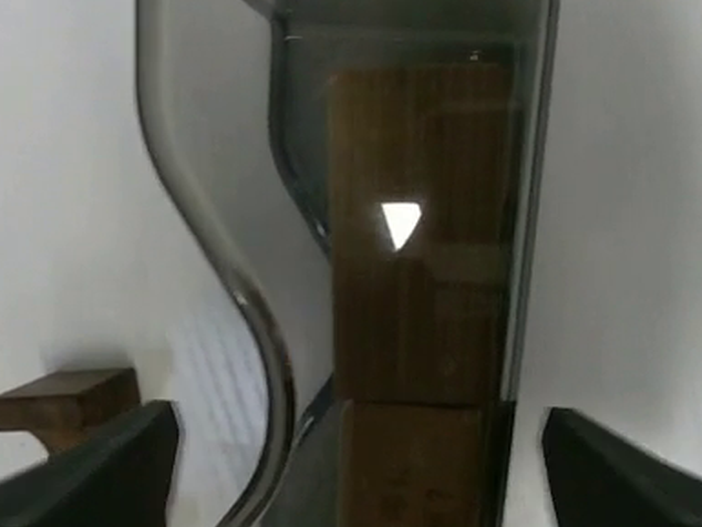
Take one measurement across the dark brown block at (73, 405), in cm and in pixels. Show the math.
Real size ~ 3.7 cm
Edges: (10, 431), (136, 380)
Apparent size = sqrt((136 - 10)**2 + (431 - 380)**2) = 136 px
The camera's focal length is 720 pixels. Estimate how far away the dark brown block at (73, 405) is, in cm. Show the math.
Depth = focal length * real size / apparent size = 720 * 3.7 / 136 = 19.6 cm
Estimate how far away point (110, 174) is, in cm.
20.1
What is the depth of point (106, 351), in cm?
21.2
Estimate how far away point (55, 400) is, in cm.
19.3
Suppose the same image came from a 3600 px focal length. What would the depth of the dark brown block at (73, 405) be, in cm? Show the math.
Depth = focal length * real size / apparent size = 3600 * 3.7 / 136 = 97.9 cm
